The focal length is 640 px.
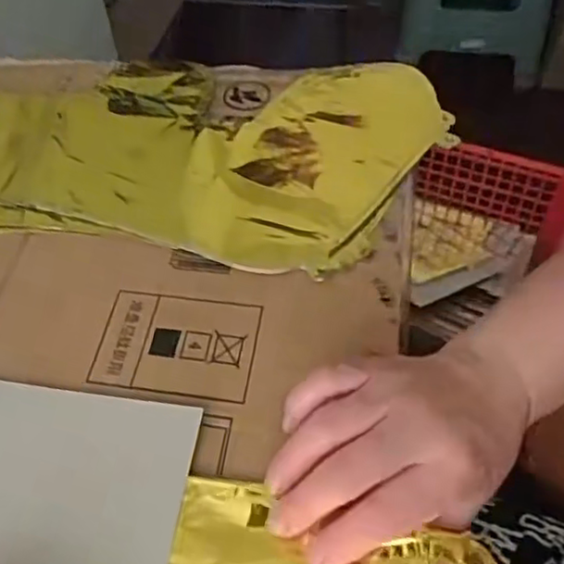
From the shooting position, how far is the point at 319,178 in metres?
0.448

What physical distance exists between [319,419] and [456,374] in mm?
73

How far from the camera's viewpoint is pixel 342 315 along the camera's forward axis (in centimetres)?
37.6

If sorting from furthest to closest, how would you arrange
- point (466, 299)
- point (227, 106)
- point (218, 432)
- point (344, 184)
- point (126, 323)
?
1. point (466, 299)
2. point (227, 106)
3. point (344, 184)
4. point (126, 323)
5. point (218, 432)

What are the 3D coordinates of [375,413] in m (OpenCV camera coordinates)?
(0.041, 0.058, 0.284)

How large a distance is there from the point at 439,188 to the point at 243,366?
0.621 metres

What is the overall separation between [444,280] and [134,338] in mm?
482

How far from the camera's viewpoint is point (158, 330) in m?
0.373

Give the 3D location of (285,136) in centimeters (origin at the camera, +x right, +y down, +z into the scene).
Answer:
(0.2, -10.5, 46.5)

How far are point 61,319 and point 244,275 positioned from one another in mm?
114

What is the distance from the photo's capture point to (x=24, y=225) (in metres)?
0.427

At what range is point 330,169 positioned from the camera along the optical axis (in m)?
0.452

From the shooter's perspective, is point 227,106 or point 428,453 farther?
point 227,106

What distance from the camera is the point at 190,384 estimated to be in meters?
0.350

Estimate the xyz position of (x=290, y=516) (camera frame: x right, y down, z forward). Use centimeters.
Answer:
(0.4, 10.5, 28.8)

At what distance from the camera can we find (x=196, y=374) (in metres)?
0.355

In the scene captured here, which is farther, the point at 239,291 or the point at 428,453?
the point at 239,291

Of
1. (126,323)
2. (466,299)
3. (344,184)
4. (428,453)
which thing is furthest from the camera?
(466,299)

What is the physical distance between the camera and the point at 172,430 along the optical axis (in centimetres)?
32.6

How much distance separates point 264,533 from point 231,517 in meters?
0.017

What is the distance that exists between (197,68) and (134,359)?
11.28 inches

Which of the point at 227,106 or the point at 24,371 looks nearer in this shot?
the point at 24,371

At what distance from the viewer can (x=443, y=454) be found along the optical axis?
0.279 metres
